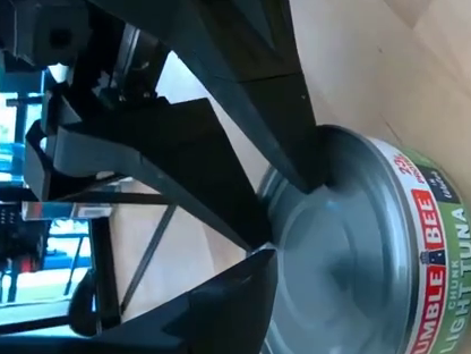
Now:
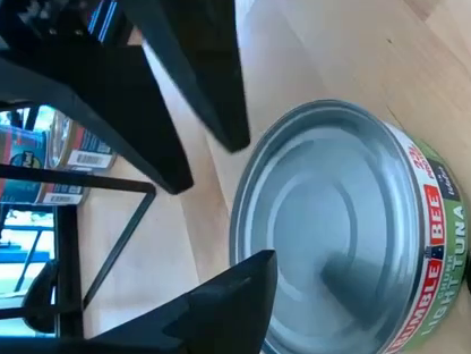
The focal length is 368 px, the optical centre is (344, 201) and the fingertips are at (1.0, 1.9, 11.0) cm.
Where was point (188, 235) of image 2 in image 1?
[211, 244]
